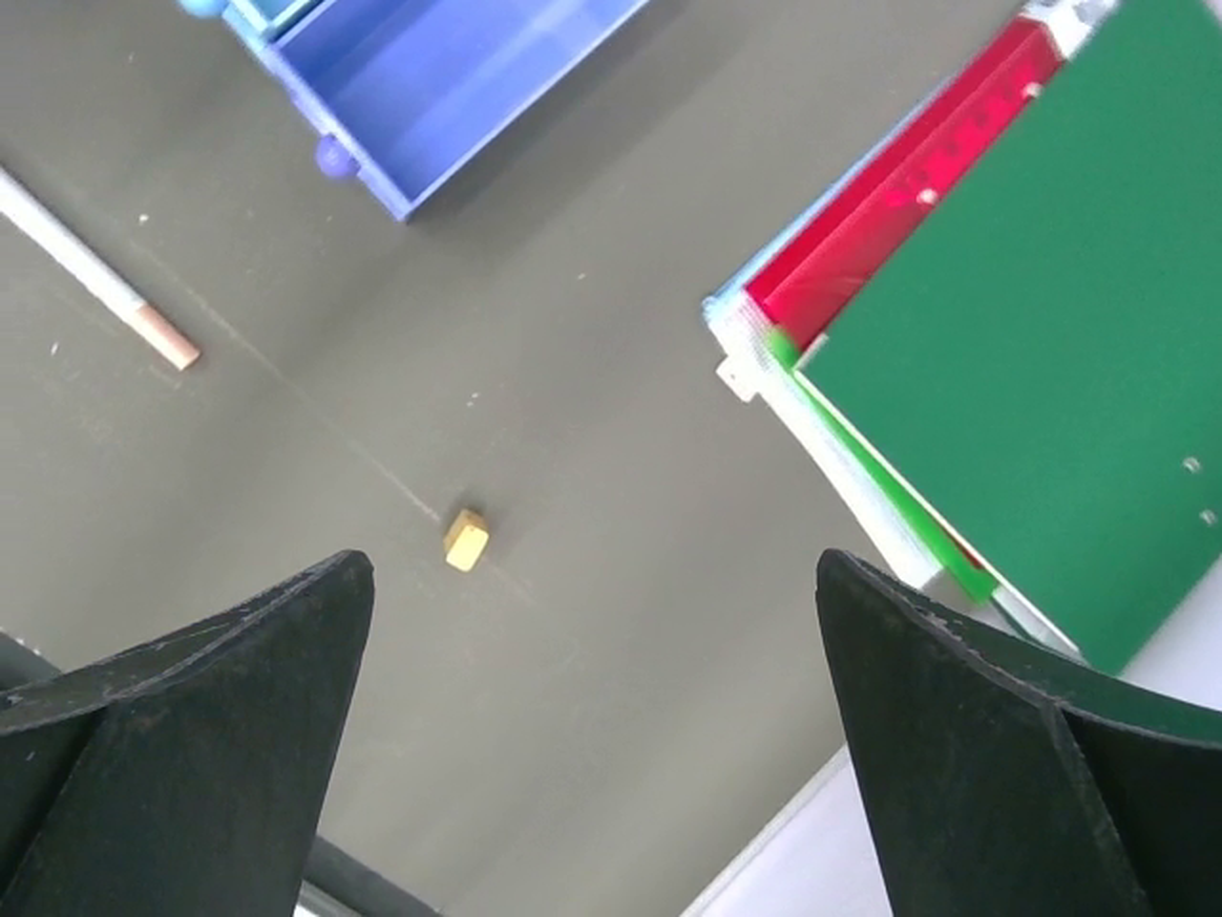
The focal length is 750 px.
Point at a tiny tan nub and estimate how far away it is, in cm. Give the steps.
Location: (464, 543)
Endpoints: (451, 565), (480, 516)
Size in pixels = √((480 − 451)² + (565 − 516)²) = 57 px
True size ≈ 2.9 cm
Depth = focal length × true size / size in pixels = 750 × 2.9 / 57 = 38.2 cm
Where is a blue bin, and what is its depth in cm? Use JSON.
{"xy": [405, 85], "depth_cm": 34.8}
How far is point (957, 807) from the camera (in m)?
0.091
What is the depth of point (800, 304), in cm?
41.1
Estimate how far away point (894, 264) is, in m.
0.416
